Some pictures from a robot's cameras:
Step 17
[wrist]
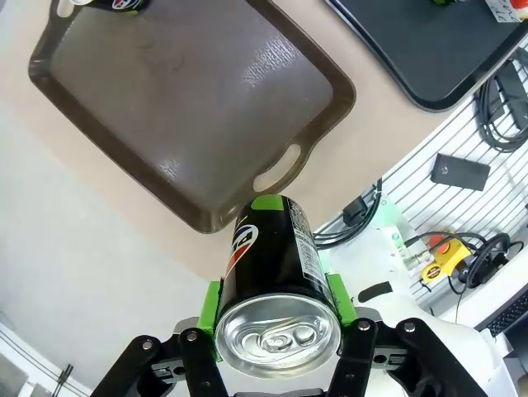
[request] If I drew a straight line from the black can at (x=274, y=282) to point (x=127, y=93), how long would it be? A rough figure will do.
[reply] approximately 352 mm
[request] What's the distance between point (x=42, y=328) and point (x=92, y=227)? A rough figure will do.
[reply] approximately 1645 mm
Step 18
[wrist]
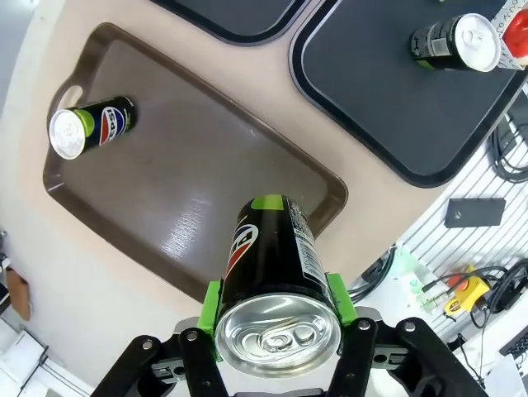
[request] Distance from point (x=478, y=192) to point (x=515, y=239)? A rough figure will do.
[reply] approximately 204 mm
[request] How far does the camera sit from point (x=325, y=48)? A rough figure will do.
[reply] approximately 300 mm
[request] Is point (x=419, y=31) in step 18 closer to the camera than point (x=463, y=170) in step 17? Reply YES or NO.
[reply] YES
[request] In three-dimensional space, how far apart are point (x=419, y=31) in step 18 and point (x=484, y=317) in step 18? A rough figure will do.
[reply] approximately 643 mm
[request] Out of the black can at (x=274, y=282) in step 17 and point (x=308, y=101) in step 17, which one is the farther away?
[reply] point (x=308, y=101) in step 17
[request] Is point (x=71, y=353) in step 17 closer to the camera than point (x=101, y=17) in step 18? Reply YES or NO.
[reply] NO
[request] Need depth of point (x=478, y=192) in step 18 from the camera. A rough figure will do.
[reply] approximately 502 mm
